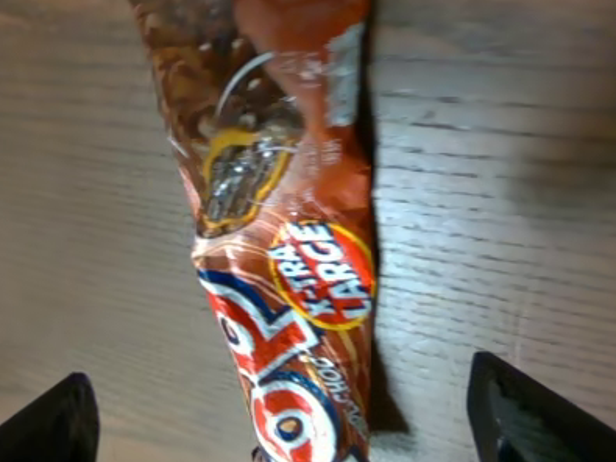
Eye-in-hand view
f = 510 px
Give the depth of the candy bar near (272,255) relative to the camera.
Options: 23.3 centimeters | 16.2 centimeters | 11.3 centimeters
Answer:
11.3 centimeters
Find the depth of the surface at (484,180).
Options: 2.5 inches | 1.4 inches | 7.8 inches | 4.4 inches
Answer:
4.4 inches
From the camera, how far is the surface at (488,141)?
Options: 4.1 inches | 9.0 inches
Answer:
4.1 inches
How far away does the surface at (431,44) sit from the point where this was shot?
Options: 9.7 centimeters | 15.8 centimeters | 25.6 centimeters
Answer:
9.7 centimeters
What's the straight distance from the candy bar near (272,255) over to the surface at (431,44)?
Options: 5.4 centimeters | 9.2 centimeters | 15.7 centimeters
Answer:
5.4 centimeters
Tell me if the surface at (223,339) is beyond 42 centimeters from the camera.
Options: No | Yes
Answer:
No
